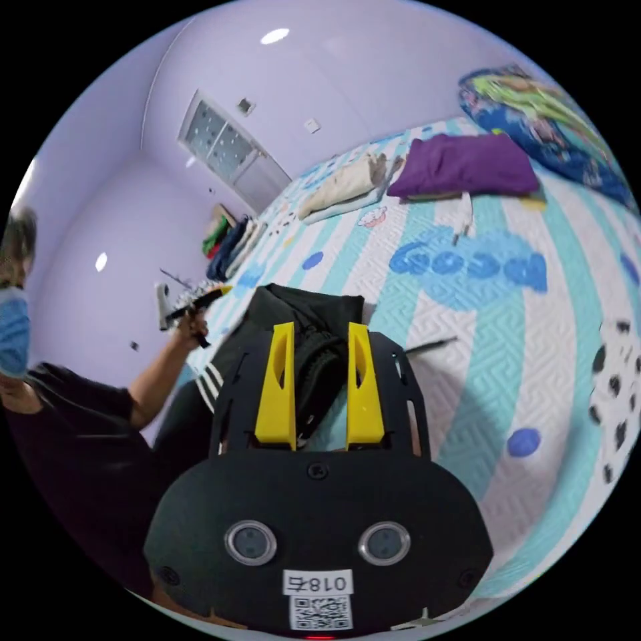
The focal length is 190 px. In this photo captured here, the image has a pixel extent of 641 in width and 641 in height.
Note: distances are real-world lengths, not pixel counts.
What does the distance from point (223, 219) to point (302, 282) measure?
2339 mm

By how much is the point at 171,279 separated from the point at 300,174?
76.70 inches

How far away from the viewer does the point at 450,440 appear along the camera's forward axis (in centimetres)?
11.6

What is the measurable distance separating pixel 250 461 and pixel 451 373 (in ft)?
0.556

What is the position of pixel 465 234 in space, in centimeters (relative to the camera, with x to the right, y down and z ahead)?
(20.4, -13.0, 20.1)

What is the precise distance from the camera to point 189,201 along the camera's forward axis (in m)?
1.844

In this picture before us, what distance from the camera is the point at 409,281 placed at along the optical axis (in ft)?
0.731

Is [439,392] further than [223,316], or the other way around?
[223,316]

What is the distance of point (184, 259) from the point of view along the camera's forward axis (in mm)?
1970

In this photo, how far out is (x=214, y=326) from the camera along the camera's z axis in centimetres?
58.2

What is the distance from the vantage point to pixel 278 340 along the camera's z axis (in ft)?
0.329

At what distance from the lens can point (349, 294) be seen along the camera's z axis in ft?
0.899

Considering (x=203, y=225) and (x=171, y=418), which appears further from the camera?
(x=203, y=225)

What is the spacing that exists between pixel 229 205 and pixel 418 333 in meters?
2.536

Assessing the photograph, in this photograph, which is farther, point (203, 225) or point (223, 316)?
point (203, 225)

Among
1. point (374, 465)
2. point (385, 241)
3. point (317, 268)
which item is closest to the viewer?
point (374, 465)

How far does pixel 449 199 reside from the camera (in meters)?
0.240

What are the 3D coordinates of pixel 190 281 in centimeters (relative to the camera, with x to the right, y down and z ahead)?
(-169.3, -58.4, 205.8)

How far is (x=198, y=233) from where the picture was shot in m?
2.027

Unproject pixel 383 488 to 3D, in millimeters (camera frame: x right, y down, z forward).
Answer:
(17, 45, 39)

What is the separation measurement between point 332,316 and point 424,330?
0.112 metres

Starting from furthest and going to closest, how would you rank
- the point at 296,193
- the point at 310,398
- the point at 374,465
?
the point at 296,193
the point at 310,398
the point at 374,465

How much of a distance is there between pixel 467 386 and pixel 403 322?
3.76 inches
